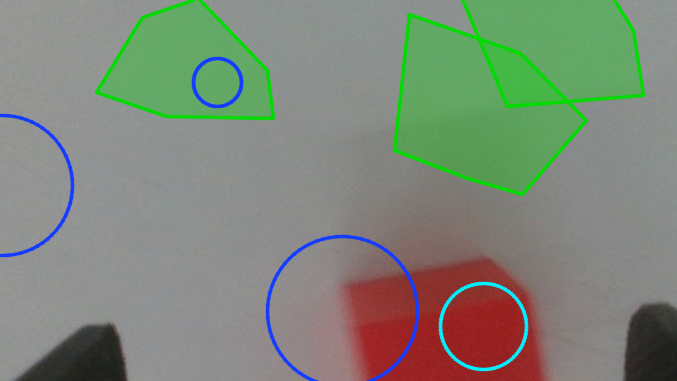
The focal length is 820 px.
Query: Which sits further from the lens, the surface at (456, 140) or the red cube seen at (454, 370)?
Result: surface at (456, 140)
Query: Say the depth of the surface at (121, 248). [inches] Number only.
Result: 10.0
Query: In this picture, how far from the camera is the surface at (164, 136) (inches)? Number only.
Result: 9.9
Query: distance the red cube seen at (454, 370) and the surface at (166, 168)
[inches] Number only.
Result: 4.3
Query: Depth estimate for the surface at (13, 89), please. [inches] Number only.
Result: 9.8
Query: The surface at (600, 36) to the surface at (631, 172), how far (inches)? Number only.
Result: 1.7
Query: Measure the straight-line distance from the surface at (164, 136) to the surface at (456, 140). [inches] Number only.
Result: 3.5
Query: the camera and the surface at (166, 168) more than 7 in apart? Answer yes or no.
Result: yes
